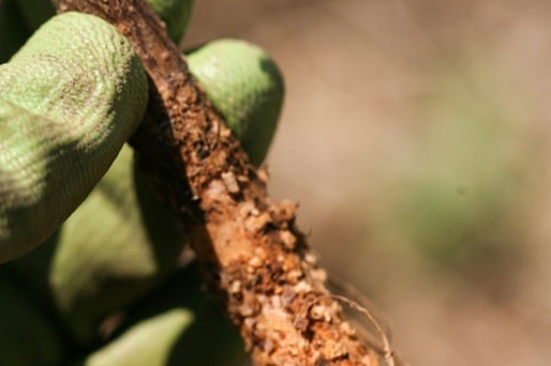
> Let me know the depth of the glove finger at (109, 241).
I'd say 27.8 cm.
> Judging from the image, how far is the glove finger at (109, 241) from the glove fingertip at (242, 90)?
About 4.3 cm.
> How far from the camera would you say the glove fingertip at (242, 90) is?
Estimated at 25.8 cm.
